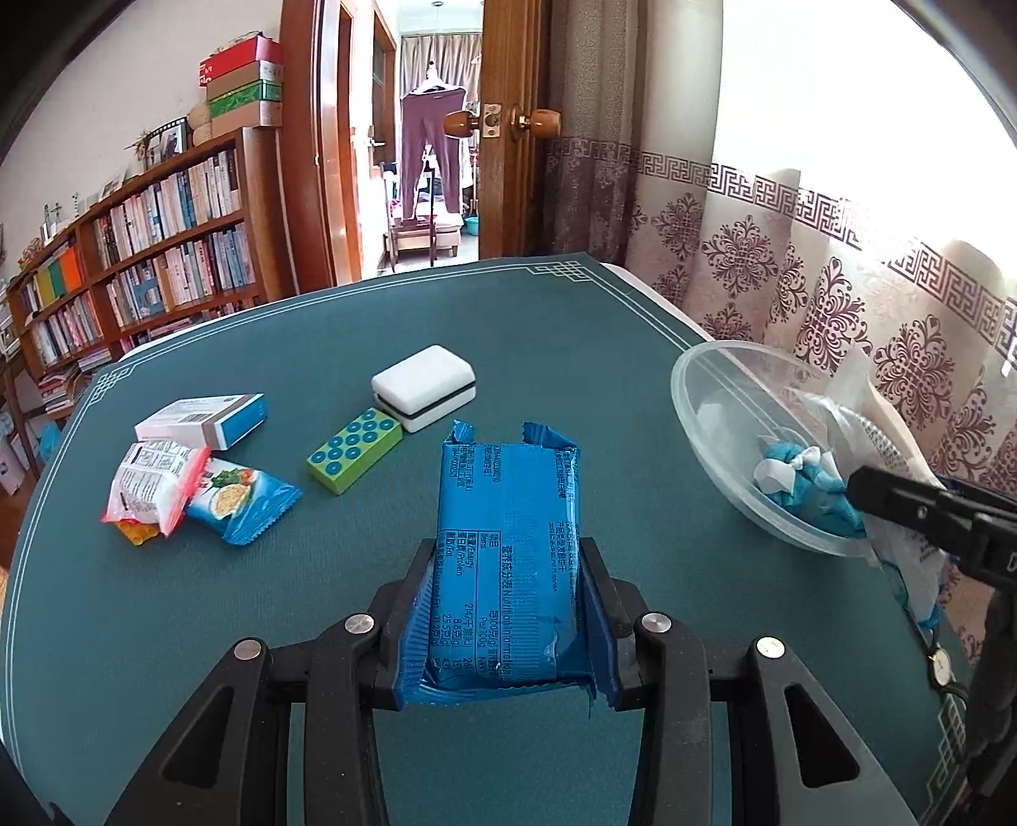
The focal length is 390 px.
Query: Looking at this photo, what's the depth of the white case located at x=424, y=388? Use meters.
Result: 0.249 meters
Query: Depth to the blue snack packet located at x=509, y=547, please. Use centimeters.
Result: 10.7 centimeters
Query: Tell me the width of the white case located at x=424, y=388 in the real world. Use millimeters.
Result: 68 millimeters
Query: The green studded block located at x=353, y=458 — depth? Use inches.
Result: 8.7 inches
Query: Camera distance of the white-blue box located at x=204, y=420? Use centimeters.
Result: 20.4 centimeters
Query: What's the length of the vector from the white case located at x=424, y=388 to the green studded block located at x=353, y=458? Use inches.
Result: 2.6 inches
